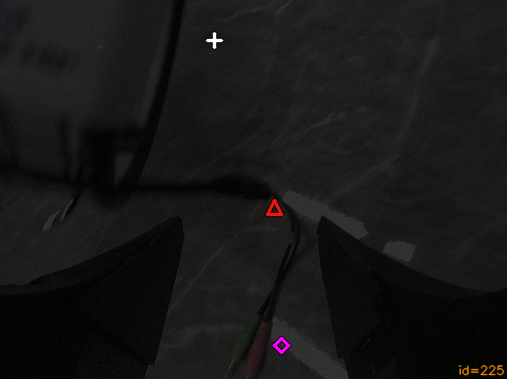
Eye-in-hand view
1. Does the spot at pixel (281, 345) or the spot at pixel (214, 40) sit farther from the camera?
The spot at pixel (214, 40).
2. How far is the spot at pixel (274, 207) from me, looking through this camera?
23.6 cm.
